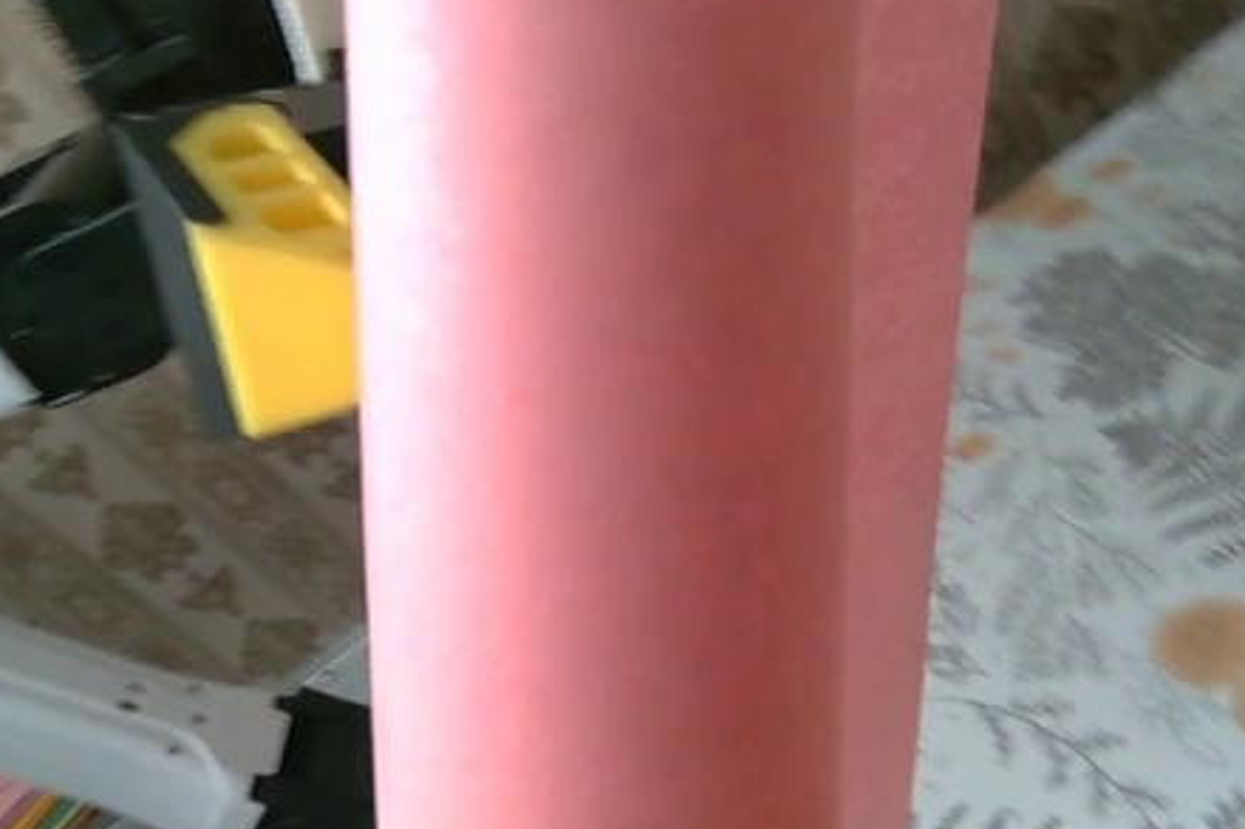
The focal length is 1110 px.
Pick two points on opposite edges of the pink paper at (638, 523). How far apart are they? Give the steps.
True span ≈ 2.1 cm
Opposite edges: (369, 523), (844, 523)
Apparent span = 844 - 369 = 475 px
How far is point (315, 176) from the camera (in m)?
0.176
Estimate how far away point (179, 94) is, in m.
0.298
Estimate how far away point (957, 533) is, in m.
0.546
